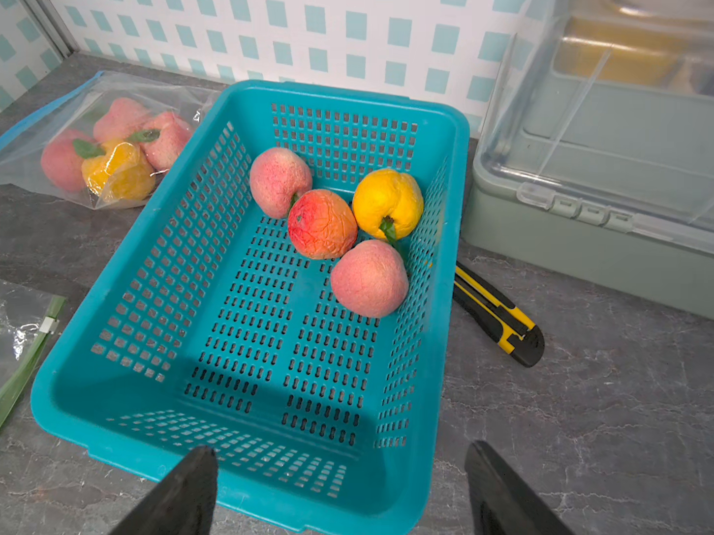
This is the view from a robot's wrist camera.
**The teal basket: how wide? Reply in plain English.**
To fit around the teal basket, the fingers should spread 265 millimeters.

**How far into the scene is the yellow fruit at x=117, y=173, counting from the camera? Reply in plain English.**
The yellow fruit at x=117, y=173 is at a depth of 367 millimeters.

**the depth at the teal basket? Reply in plain English.**
The camera sees the teal basket at a depth of 335 millimeters.

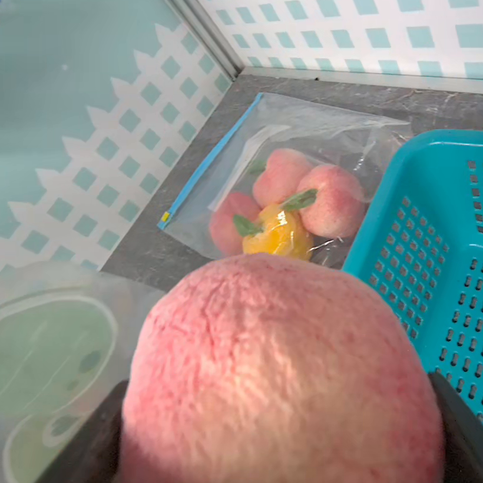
**The red peach at x=332, y=218: how wide? Reply in plain English.**
To fit around the red peach at x=332, y=218, the fingers should spread 64 millimeters.

**How far into the scene is the red peach at x=332, y=218, counting from the camera? Reply in plain English.**
The red peach at x=332, y=218 is at a depth of 450 millimeters.

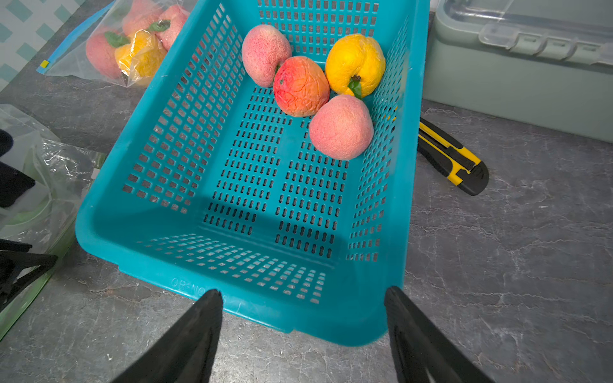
**The peach at x=341, y=132: how wide? Reply in plain English.**
To fit around the peach at x=341, y=132, the fingers should spread 65 millimeters.

**How far into the scene is the peach at x=341, y=132, counting from the camera? Reply in plain English.**
The peach at x=341, y=132 is at a depth of 228 millimeters.

